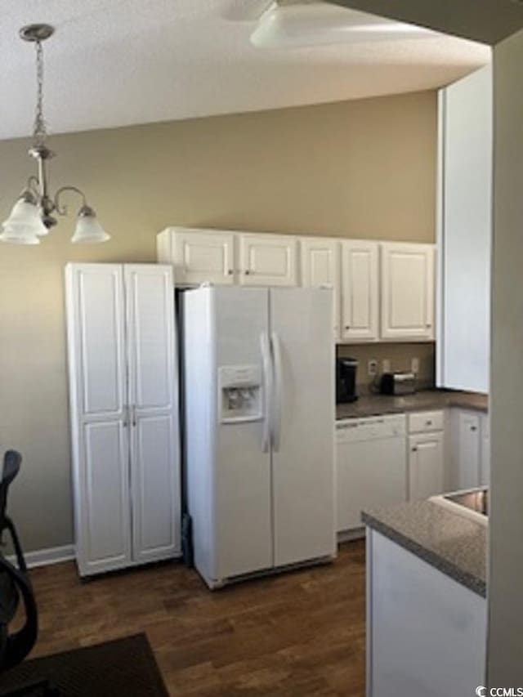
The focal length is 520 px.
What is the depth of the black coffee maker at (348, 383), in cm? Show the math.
Edge pixels: (347, 357), (347, 403)
Physical size ~ 35.3 cm
Size in the image = 403 - 357 = 46 px
Distance from the camera = focal length * physical size / size in the image = 520 * 35.3 / 46 = 399.0 cm
